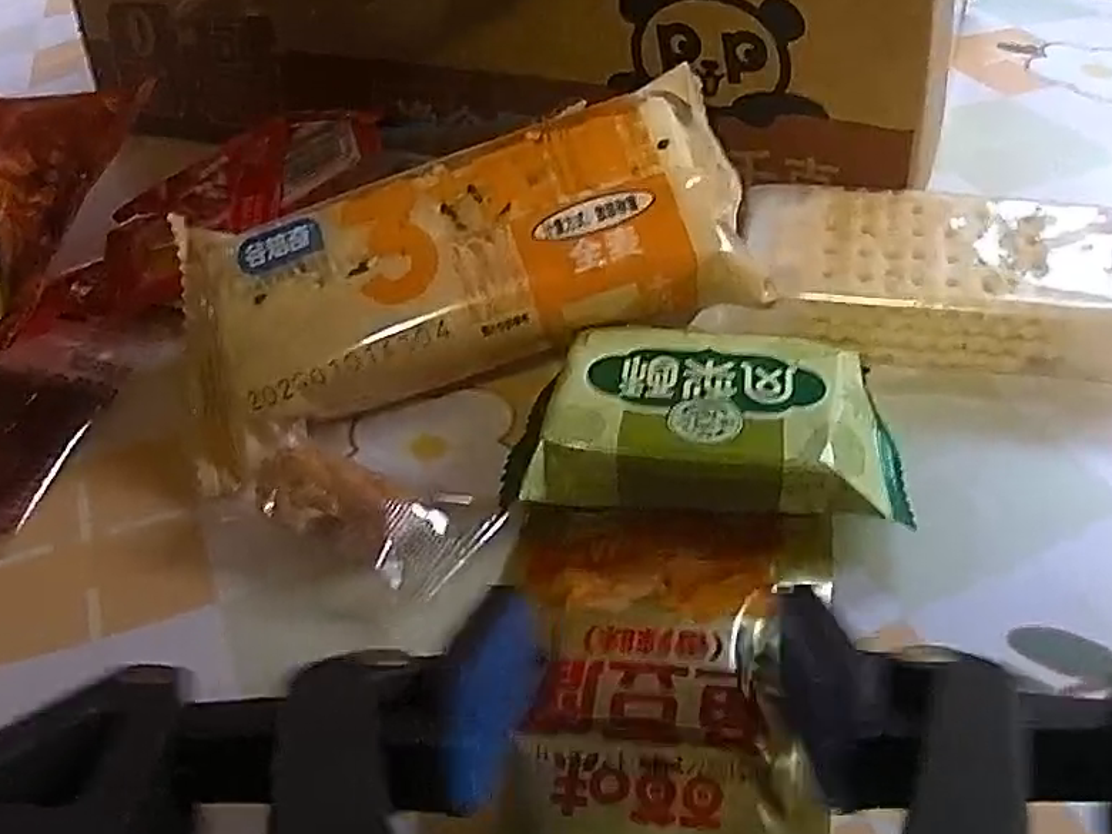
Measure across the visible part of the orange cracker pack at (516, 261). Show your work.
True size ≈ 12.2 cm
Edges: (190, 363), (740, 191)
Apparent size = √((740 − 190)² + (363 − 191)²) = 576 px
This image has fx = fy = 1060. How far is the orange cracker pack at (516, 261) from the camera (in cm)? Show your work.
Depth = focal length × true size ÷ apparent size = 1060 × 12.2 ÷ 576 = 22.5 cm
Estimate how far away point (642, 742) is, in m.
0.124
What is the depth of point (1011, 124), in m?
0.336
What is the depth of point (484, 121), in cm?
28.6
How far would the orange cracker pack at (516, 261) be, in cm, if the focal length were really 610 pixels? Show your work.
Depth = focal length × true size ÷ apparent size = 610 × 12.2 ÷ 576 = 12.9 cm
